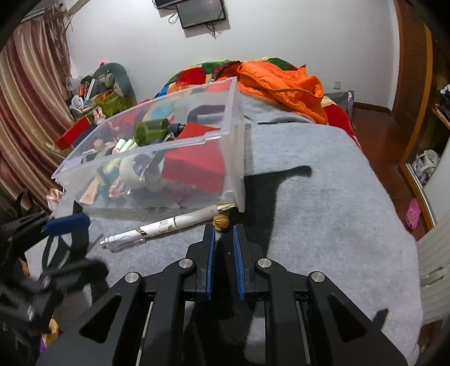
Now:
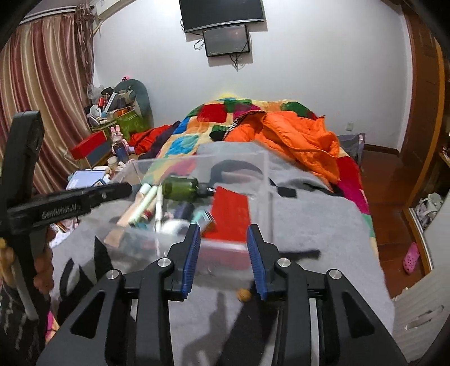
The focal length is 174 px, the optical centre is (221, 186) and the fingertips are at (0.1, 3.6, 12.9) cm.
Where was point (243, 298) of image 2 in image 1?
[221, 227]
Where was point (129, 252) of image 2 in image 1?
[102, 206]
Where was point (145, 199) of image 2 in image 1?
[119, 152]
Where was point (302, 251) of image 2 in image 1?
[288, 169]
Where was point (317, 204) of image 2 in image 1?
[301, 127]
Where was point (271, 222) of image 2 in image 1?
[249, 145]
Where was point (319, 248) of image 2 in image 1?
[309, 164]
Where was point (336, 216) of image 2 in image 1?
[324, 138]
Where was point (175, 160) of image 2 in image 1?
[149, 109]
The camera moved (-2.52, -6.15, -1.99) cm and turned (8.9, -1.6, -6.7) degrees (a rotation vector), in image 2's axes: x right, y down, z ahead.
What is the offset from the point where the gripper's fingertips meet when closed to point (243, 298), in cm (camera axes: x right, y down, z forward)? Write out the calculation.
Match in image 1: (221, 227)
Lens distortion: too large to triangulate
Depth by eye ≈ 15.3 cm
Right of the camera ≈ 2.3 cm
Down from the camera ≈ 11.6 cm
From the fingertips = (right, down, depth) − fingertips = (2.3, 11.6, 15.3) − (0.1, 3.6, 12.9) = (2.2, 8.0, 2.4) cm
Between the fingers? no
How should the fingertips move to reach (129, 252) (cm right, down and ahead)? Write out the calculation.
Match in image 1: (102, 206)
Lens distortion: too large to triangulate
Depth by eye ≈ 20.6 cm
Right of the camera ≈ -12.9 cm
Down from the camera ≈ 9.2 cm
From the fingertips = (right, down, depth) − fingertips = (-12.9, 9.2, 20.6) − (0.1, 3.6, 12.9) = (-13.0, 5.6, 7.7) cm
Between the fingers? no
